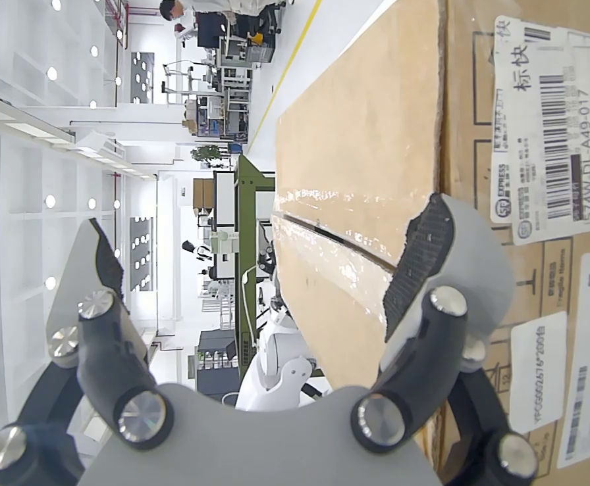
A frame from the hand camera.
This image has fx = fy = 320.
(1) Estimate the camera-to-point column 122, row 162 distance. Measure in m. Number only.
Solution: 5.86
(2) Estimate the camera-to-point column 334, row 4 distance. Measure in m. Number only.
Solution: 1.95
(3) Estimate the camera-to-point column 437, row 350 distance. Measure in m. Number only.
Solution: 0.07
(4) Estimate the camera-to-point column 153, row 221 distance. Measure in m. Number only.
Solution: 6.40
